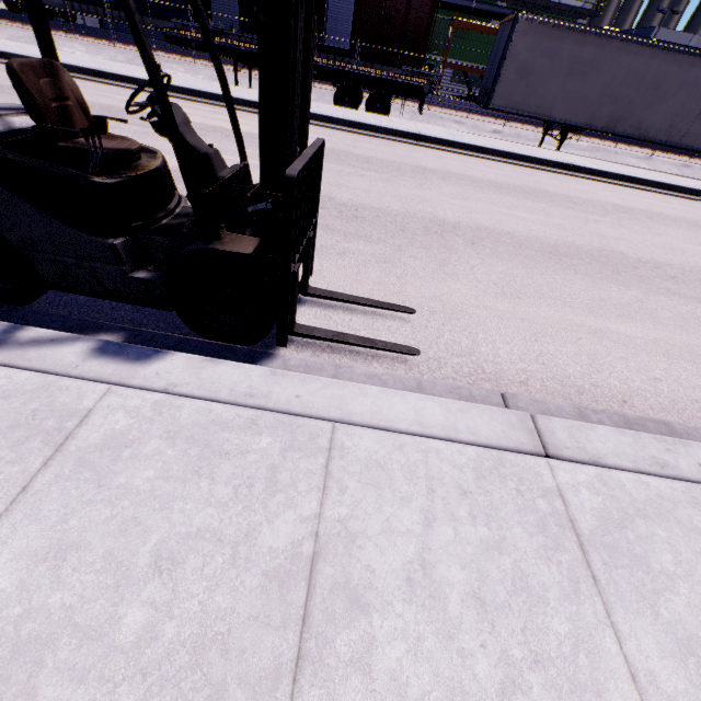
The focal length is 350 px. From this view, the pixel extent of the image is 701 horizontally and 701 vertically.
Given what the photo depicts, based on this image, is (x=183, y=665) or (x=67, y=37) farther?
(x=67, y=37)

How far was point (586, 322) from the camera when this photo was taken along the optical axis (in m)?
3.92

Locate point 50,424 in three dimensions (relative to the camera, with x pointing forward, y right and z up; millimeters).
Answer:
(1719, -1469, -363)

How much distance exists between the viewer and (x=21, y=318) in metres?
2.51

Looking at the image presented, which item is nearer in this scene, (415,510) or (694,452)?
(415,510)

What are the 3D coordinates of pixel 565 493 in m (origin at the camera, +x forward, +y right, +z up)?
(1.88, 1.15, -0.77)

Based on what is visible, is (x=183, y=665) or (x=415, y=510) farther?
(x=415, y=510)

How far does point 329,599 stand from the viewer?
135cm

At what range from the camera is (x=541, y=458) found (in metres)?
2.03

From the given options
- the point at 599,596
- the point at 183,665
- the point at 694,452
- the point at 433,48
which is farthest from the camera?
the point at 433,48

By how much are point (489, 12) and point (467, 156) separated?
34.6m

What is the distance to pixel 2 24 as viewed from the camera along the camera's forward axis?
18031 millimetres

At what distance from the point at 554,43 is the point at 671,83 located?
15.2 ft

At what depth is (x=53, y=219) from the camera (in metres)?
2.22

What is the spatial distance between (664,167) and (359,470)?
81.9 ft

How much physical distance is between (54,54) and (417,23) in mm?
24688

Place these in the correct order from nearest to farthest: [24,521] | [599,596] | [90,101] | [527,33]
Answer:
[24,521]
[599,596]
[90,101]
[527,33]

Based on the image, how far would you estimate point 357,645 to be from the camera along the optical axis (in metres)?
1.26

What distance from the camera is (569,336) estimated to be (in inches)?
143

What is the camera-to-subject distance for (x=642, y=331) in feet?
13.0

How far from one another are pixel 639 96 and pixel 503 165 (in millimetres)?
7786

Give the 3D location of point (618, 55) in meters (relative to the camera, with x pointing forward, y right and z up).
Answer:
(12.48, 9.54, 10.51)

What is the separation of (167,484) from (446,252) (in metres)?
4.34
